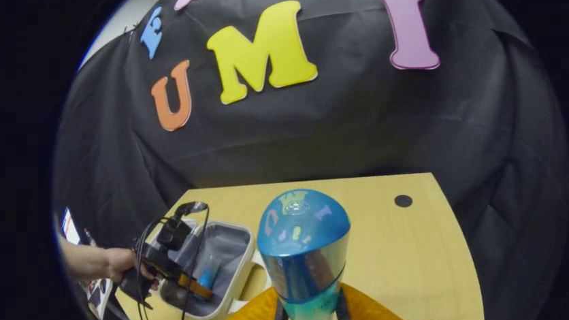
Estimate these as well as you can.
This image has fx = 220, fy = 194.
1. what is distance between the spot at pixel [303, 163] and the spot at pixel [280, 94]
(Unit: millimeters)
284 millimeters
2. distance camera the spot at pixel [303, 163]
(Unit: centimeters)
76.8 centimeters
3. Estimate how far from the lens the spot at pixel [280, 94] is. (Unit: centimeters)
66.9 centimeters
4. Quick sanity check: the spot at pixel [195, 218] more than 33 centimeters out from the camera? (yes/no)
yes
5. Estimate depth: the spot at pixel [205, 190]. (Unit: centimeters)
97.4 centimeters
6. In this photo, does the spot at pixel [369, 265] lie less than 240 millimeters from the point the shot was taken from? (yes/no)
no
